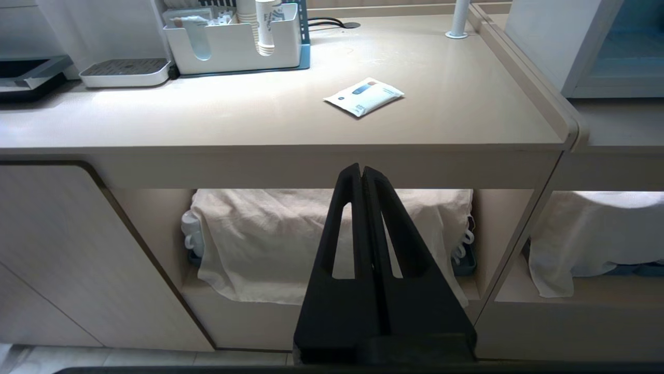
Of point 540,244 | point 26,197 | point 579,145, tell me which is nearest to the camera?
point 579,145

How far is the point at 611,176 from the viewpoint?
54.7 centimetres

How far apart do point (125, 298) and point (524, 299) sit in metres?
1.072

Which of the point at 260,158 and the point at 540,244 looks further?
the point at 540,244

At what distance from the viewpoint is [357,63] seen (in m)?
0.769

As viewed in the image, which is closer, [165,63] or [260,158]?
[260,158]

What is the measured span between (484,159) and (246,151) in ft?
1.271

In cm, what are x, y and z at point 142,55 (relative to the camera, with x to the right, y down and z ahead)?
(-44.3, -31.9, 78.7)

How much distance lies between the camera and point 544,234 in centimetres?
87.3

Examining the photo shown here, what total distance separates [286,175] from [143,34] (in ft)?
1.642

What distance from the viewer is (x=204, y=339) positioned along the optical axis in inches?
42.74

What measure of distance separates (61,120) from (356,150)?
0.578 meters

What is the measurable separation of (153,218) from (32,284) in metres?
0.471

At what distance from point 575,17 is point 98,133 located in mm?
832

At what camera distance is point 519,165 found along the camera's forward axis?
54.6 centimetres

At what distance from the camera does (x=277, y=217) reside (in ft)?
2.858

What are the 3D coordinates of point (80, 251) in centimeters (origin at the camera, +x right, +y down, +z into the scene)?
(-59.1, 14.2, 78.7)

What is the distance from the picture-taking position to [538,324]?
0.921m

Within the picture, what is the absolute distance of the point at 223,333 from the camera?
3.562ft

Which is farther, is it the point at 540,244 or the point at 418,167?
the point at 540,244

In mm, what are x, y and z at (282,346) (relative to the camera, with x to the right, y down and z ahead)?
(-162, 520, 1126)

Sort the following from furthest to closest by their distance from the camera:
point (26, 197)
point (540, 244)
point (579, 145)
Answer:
point (540, 244)
point (26, 197)
point (579, 145)

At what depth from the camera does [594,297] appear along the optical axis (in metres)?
0.847
